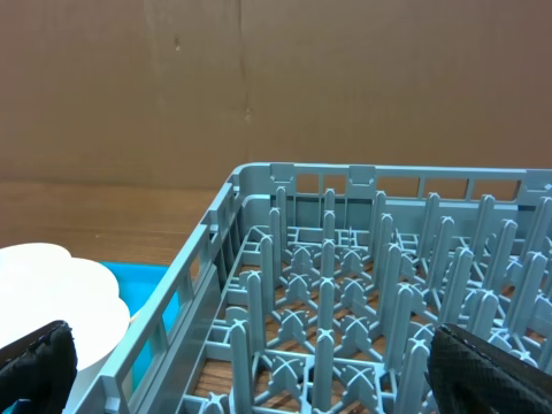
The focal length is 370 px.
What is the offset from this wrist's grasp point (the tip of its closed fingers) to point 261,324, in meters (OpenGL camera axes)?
(-0.005, -0.057, -0.195)

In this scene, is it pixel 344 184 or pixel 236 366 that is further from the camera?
pixel 344 184

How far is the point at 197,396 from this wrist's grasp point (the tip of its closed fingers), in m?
0.232

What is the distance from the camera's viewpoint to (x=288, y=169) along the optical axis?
1.499 feet

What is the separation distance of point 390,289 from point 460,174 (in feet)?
0.565

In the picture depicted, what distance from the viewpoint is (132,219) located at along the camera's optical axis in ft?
1.827

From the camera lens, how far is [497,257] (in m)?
0.374

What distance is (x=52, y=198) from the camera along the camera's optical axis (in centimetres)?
63.4

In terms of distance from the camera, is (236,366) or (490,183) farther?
(490,183)

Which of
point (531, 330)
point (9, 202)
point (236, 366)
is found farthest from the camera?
point (9, 202)

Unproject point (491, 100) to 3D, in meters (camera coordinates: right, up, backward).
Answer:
(0.293, 0.145, -0.526)

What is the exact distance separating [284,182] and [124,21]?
1.178 feet

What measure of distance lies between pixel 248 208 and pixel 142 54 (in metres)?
0.316

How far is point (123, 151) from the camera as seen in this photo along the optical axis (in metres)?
0.647

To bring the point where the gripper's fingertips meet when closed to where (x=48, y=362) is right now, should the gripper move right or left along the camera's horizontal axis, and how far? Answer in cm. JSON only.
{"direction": "left", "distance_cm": 4.4}

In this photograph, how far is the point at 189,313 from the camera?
0.936 ft

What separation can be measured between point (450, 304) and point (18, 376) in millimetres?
320

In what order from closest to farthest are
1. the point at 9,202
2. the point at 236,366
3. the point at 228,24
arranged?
the point at 236,366, the point at 228,24, the point at 9,202

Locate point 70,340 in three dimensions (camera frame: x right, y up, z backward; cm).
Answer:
(-5.2, -3.4, -9.1)

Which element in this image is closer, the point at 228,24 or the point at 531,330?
the point at 531,330

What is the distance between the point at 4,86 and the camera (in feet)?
2.067

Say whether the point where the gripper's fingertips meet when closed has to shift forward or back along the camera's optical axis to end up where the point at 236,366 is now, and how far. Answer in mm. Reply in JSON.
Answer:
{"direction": "forward", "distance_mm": 143}

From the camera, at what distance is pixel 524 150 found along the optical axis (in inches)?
21.60

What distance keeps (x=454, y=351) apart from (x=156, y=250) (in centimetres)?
43.9

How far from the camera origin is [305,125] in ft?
1.901

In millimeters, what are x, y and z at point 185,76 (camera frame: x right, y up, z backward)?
(-141, 204, -572)

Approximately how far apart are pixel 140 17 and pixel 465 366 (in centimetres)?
61.0
